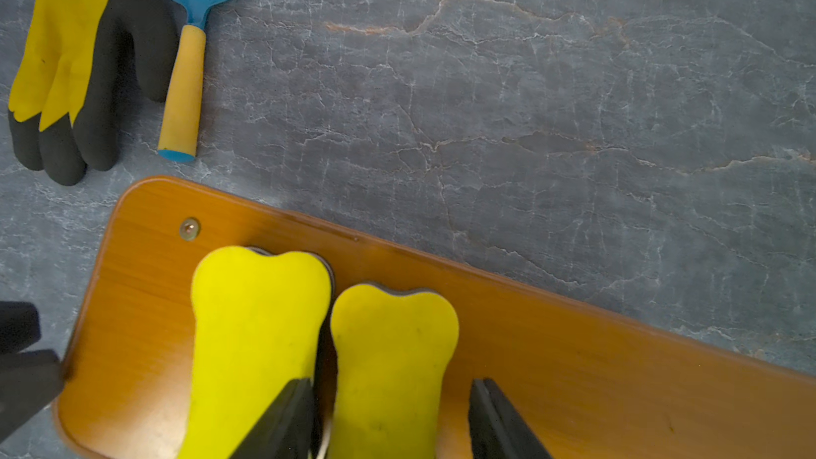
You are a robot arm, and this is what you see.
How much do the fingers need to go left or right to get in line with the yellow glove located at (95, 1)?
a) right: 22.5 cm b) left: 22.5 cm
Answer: b
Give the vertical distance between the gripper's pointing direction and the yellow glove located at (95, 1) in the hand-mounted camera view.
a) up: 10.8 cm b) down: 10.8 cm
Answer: a
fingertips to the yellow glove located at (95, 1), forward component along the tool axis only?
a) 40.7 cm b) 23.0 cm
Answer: b
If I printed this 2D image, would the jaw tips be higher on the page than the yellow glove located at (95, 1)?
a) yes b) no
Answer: b
